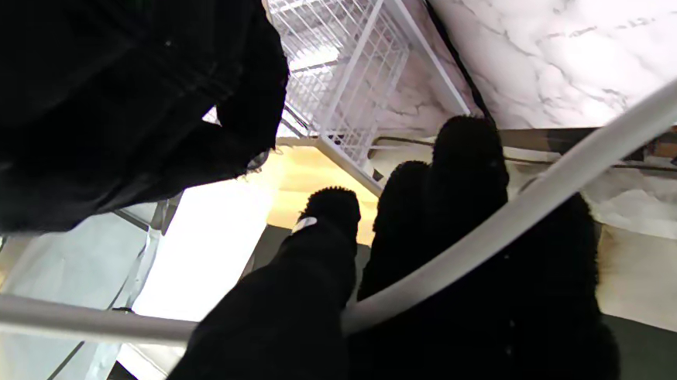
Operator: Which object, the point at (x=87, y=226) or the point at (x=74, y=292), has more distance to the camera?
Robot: The point at (x=87, y=226).
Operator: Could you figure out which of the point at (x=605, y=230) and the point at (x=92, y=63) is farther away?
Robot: The point at (x=605, y=230).
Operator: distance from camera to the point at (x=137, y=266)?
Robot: Approximately 1511 mm.
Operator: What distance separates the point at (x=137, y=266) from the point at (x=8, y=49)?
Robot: Approximately 1588 mm.
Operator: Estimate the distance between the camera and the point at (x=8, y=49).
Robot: Approximately 87 mm.
